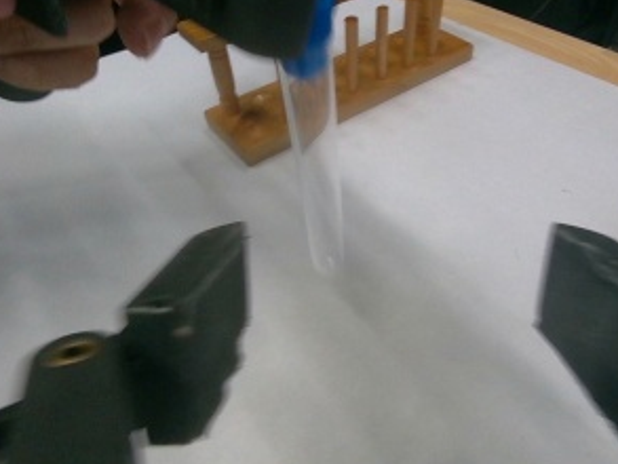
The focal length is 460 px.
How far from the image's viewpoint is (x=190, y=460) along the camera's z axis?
0.205 m

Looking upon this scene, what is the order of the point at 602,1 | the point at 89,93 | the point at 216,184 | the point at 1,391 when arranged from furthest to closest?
the point at 602,1, the point at 89,93, the point at 216,184, the point at 1,391

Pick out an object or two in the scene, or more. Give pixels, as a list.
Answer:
- clear tube (315, 157)

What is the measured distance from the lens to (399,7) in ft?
1.677

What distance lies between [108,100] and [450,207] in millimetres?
312

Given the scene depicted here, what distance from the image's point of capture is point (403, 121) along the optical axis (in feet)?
1.183

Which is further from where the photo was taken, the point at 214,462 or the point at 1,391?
the point at 1,391

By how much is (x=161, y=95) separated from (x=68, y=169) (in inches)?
4.22

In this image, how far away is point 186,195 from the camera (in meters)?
0.326

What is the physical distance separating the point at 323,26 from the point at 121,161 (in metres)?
0.291

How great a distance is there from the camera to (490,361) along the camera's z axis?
22.0cm

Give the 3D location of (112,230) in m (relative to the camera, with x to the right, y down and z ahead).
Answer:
(-0.126, -0.001, 0.308)

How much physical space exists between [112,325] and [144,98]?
0.774 feet

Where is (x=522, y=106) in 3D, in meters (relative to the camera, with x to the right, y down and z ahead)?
(0.174, -0.103, 0.359)

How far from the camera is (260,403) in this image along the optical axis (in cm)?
21.9

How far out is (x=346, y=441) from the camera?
0.203 metres

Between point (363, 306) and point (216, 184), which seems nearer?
point (363, 306)

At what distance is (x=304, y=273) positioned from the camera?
0.883 feet
